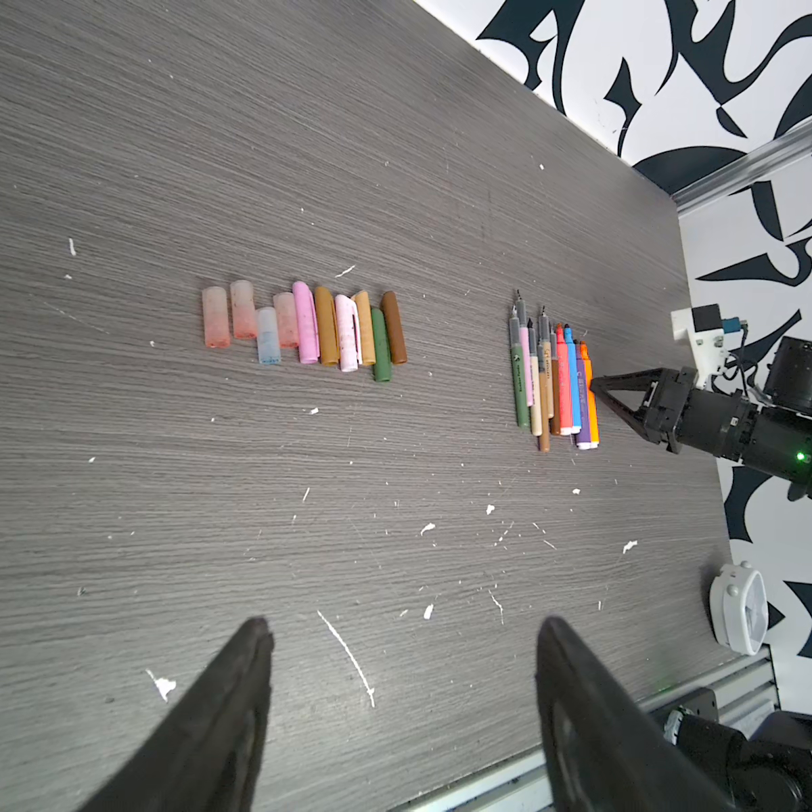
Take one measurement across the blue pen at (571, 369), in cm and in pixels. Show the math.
True size ≈ 12.2 cm
Endpoints: (570, 328), (575, 434)
Size in pixels = √((575 − 570)² + (434 − 328)²) = 106 px
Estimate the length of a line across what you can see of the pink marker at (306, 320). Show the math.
True size ≈ 6.0 cm
Endpoints: (302, 281), (311, 363)
Size in pixels = √((311 − 302)² + (363 − 281)²) = 82 px
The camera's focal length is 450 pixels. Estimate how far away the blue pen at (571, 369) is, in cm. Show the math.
Depth = focal length × true size ÷ size in pixels = 450 × 12.2 ÷ 106 = 51.8 cm
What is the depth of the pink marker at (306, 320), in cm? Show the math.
Depth = focal length × true size ÷ size in pixels = 450 × 6.0 ÷ 82 = 32.9 cm
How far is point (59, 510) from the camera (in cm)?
24.8
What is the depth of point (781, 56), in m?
0.624
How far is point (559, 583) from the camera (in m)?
0.465
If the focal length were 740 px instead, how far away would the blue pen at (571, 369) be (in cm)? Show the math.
Depth = focal length × true size ÷ size in pixels = 740 × 12.2 ÷ 106 = 85.2 cm
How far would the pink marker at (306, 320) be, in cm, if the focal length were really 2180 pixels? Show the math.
Depth = focal length × true size ÷ size in pixels = 2180 × 6.0 ÷ 82 = 159.5 cm
